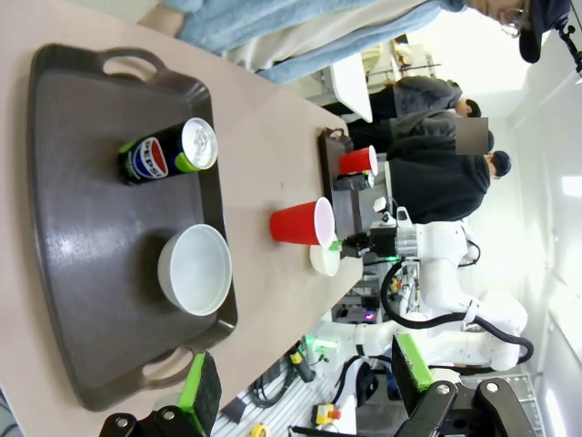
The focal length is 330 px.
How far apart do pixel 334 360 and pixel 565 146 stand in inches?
115.43

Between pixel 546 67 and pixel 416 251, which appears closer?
pixel 416 251

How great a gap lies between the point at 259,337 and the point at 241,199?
26.4 cm

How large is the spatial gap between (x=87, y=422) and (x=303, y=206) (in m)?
0.508

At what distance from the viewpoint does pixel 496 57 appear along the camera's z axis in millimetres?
3123

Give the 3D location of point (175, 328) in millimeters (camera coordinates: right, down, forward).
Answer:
(-152, 144, 432)

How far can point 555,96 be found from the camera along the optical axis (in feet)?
7.386

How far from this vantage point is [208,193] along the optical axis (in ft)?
1.598

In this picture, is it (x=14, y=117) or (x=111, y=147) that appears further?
(x=111, y=147)

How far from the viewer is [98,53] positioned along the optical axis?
29.9cm

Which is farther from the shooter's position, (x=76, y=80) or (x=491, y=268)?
(x=491, y=268)

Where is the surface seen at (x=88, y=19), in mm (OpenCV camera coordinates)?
(-243, -256, 302)

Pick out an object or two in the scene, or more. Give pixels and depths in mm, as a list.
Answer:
- can (168, 155): 316 mm

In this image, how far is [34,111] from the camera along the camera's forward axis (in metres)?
0.251

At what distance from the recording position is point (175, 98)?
45.2cm

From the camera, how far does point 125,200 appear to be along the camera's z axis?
0.377 m

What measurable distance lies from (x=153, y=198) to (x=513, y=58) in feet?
14.218

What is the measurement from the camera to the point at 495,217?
3.614m
